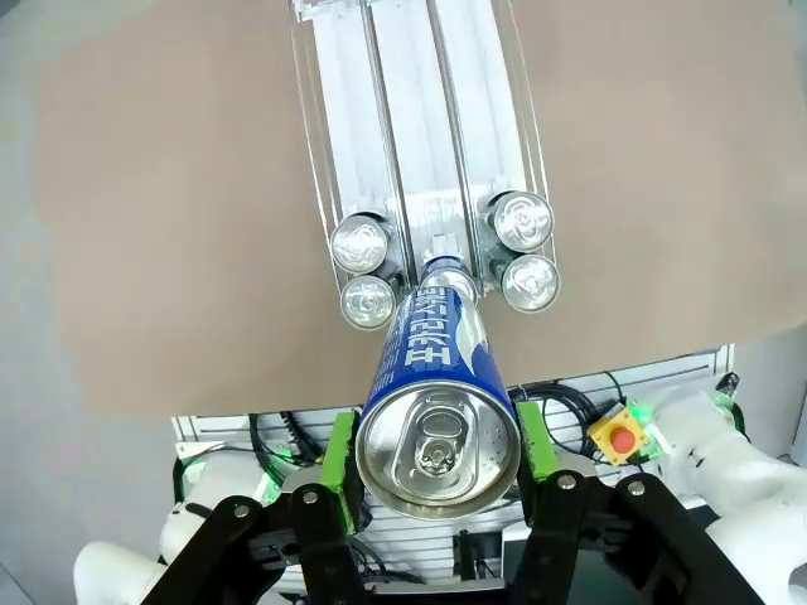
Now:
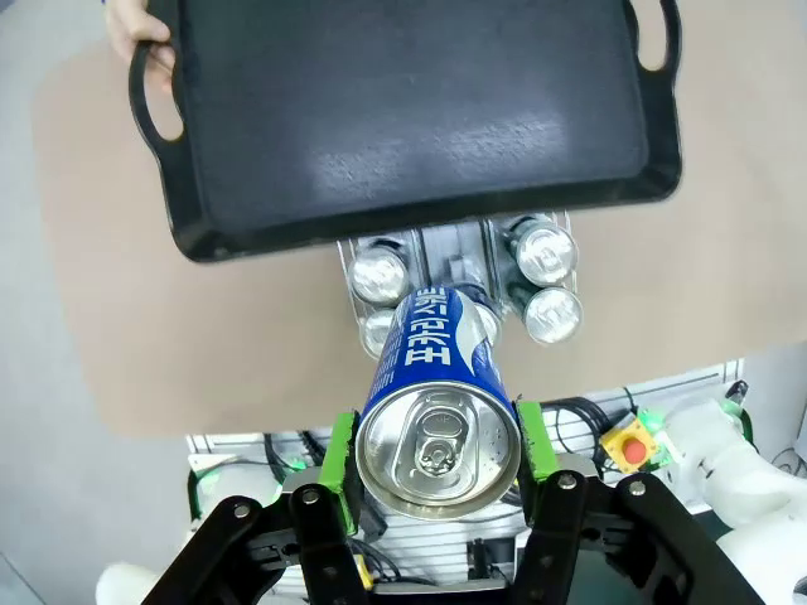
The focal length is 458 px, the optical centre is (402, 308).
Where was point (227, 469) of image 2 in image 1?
[213, 456]
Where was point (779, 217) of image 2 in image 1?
[765, 202]
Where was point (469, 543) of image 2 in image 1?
[455, 537]
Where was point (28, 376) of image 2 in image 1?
[22, 371]
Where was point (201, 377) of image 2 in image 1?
[187, 356]
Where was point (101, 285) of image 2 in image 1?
[94, 264]
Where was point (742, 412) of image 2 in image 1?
[733, 405]
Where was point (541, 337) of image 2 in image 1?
[519, 303]
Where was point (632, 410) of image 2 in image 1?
[620, 400]
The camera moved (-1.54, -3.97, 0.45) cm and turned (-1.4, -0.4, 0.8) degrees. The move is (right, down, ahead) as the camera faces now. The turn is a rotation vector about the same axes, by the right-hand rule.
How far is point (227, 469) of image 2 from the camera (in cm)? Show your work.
In image 1: (213, 456)
Lens distortion: too large to triangulate
Depth by eye ≈ 75.9 cm
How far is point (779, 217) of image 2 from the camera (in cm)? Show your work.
In image 1: (765, 202)
Lens distortion: too large to triangulate
Depth by eye ≈ 46.4 cm
